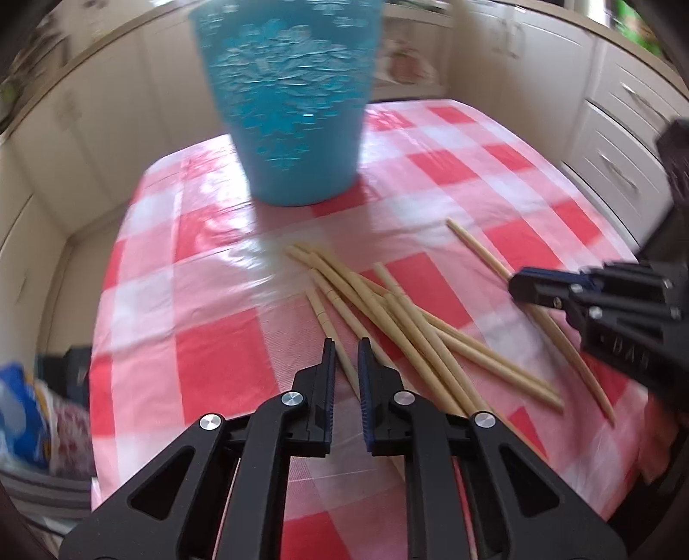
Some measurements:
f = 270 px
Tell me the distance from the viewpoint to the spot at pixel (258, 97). About 117 mm
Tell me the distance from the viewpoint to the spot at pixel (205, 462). About 48 mm
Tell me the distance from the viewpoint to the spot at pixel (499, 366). About 118 mm
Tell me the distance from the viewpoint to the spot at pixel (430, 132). About 268 mm
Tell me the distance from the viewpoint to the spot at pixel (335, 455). About 100 mm
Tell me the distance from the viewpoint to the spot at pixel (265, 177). About 174 mm
